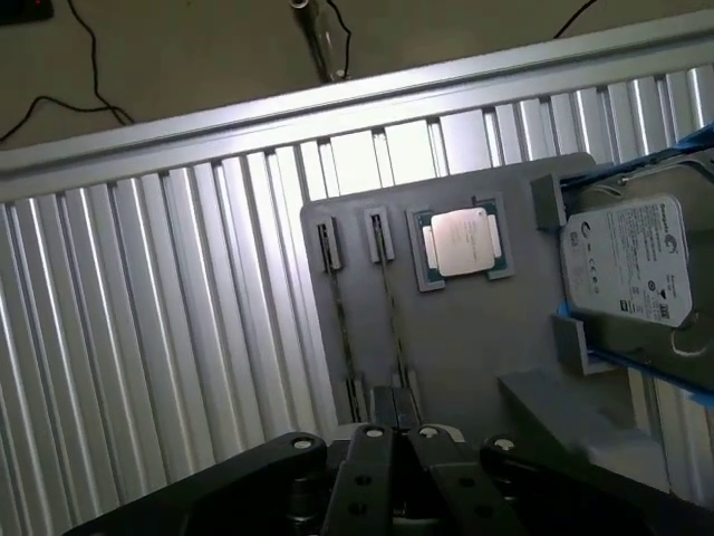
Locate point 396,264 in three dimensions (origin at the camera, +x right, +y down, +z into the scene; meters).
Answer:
(0.028, -0.006, 0.307)

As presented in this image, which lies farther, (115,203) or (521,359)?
(115,203)

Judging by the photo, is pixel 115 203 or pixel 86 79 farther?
pixel 86 79

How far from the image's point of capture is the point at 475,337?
1.008ft

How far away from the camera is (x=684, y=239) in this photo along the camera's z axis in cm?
18.1

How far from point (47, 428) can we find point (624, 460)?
0.38 metres

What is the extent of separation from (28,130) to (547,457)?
153.6 cm

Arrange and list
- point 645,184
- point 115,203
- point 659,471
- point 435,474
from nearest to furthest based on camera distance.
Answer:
point 435,474 < point 659,471 < point 645,184 < point 115,203

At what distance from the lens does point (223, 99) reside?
118.0cm

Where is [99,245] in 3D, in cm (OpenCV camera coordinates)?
(-19.2, -2.1, 32.7)

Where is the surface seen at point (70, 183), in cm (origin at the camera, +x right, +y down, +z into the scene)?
(-21.3, -6.7, 32.5)

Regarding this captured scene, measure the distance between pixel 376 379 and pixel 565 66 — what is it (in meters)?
0.26

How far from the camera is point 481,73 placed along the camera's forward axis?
307mm

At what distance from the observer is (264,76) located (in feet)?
3.84

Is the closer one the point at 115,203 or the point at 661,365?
the point at 661,365

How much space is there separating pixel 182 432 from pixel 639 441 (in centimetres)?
29.4

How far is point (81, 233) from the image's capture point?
32.7 centimetres

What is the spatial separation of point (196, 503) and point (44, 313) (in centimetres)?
32.6

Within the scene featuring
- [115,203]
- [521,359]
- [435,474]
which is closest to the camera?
[435,474]

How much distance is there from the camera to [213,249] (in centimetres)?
32.3

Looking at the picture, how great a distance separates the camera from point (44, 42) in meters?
1.21

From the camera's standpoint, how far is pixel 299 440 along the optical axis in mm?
106

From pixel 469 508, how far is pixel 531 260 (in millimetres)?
255
